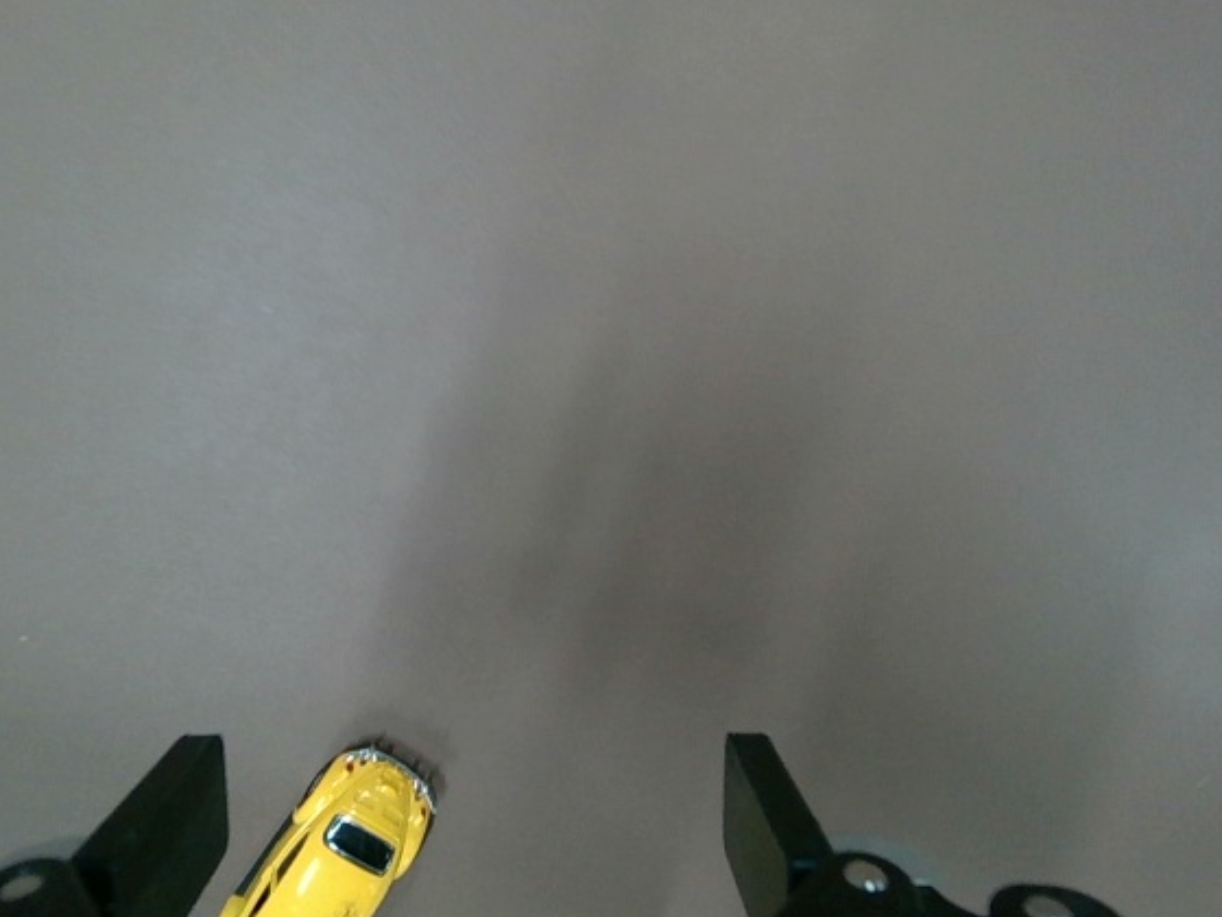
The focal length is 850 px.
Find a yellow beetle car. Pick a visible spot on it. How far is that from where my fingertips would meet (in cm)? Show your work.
Where the fingertips would meet: pixel (477, 750), depth ≈ 16.4 cm
Yellow beetle car: pixel (321, 878), depth ≈ 28.9 cm
Ahead = object depth − fingertip depth = 28.9 − 16.4 = 12.5 cm
Right of the fingertips ≈ -6.1 cm
Down from the fingertips ≈ 9.2 cm
Total distance = √(ahead² + right² + down²) = √(12.5² + (-6.1)² + 9.2²) = 16.7 cm
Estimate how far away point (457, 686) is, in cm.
32.2
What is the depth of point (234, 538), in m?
0.309
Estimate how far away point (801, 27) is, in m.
0.315
